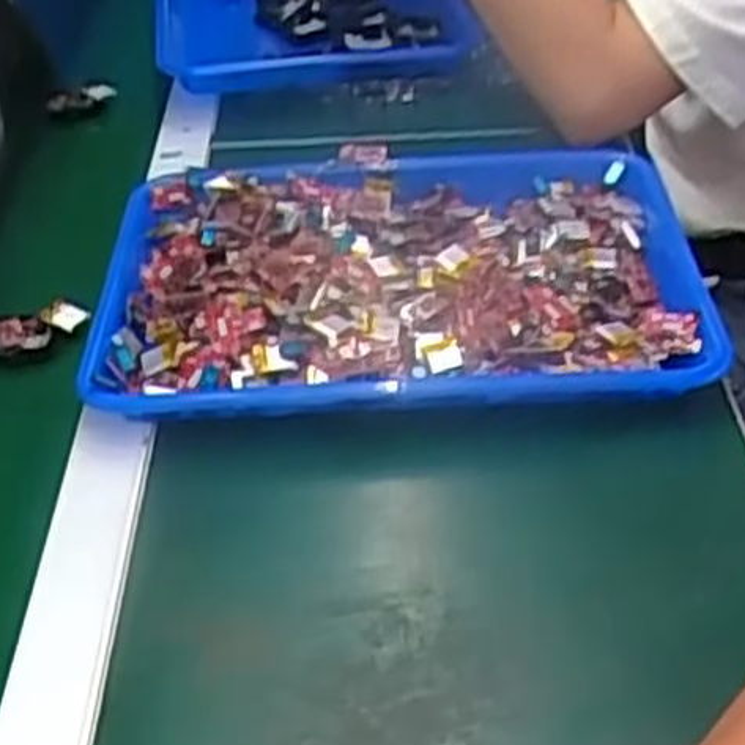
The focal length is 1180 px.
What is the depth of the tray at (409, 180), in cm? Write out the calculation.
Edge pixels: (83, 348), (720, 315)
True size ≈ 37.1 cm
Size in the image = √((720 − 83)² + (348 − 315)²) = 638 px
Depth = focal length × true size / size in the image = 1180 × 37.1 / 638 = 68.6 cm
